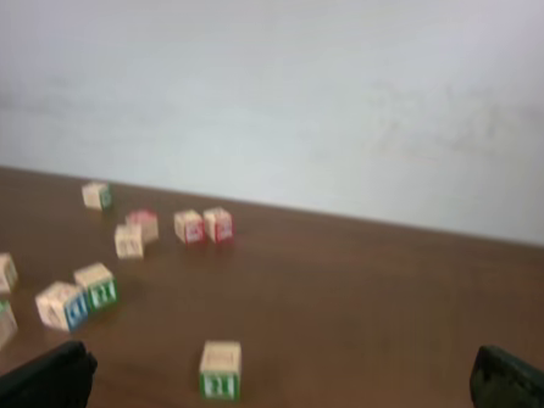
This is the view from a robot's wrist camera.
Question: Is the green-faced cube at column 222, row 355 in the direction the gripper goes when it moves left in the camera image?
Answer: Yes.

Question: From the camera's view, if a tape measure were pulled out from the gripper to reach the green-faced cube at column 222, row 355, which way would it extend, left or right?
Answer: Left.

